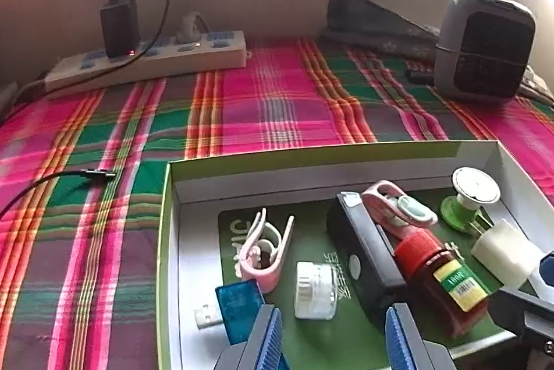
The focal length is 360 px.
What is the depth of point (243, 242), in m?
0.208
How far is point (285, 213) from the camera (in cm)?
22.8
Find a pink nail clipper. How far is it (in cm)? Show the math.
Position in the image: (262, 256)
Endpoints: (242, 245), (284, 256)
Size in pixels = sqrt((284 - 242)**2 + (256 - 245)**2) = 43 px
True size ~ 2.3 cm
Distance = focal length * true size / size in pixels = 360 * 2.3 / 43 = 19.3 cm
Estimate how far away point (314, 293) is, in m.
0.163
